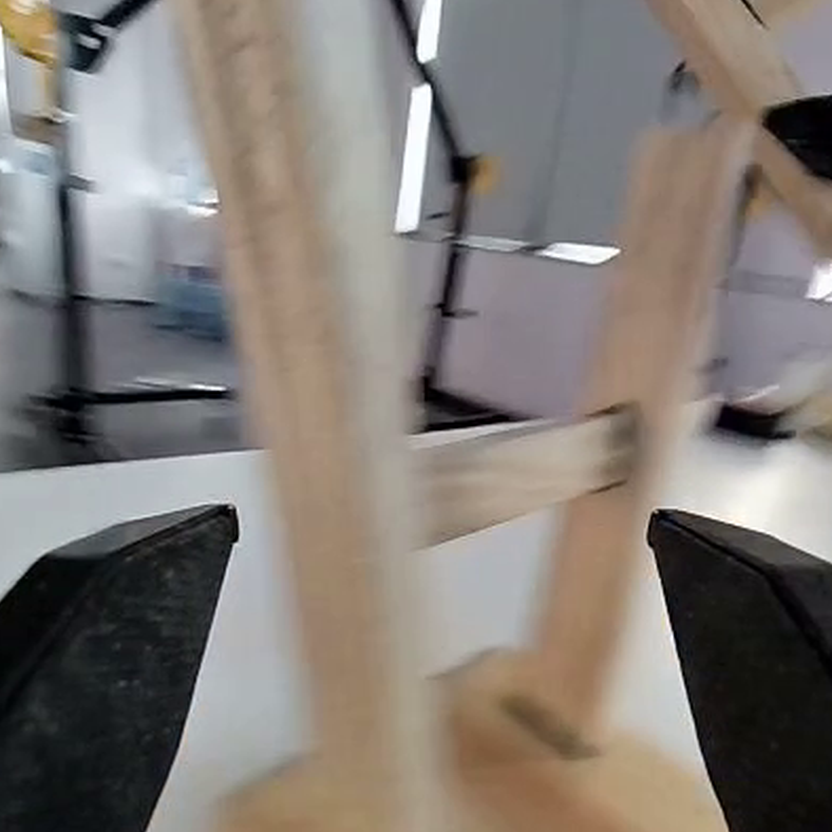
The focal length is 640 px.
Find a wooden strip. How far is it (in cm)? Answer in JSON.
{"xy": [685, 178], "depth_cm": 19.8}
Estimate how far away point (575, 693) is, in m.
0.24
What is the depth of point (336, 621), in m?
0.14
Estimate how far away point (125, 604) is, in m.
0.07
